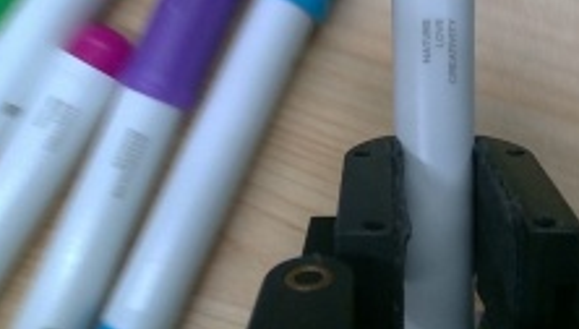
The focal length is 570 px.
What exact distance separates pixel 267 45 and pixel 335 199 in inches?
1.57

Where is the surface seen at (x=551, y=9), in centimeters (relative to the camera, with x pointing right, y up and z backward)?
(6.6, 3.9, -13.4)

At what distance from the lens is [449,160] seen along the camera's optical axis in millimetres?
92

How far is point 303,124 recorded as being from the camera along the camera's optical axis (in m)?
0.14

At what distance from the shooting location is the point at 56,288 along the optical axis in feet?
0.44

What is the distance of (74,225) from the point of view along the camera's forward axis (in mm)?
134

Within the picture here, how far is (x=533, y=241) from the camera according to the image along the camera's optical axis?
69 mm

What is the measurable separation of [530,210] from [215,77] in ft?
0.29

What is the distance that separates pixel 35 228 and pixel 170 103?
44mm

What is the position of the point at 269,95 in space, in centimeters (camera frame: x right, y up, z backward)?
(-0.4, 1.6, -13.4)

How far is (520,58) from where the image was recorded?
13.4cm

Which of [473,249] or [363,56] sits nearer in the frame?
[473,249]

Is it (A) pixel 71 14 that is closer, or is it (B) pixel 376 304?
(B) pixel 376 304

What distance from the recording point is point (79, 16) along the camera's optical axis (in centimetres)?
14.1

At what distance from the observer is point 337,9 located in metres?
0.14

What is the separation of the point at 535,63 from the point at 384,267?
0.09 metres
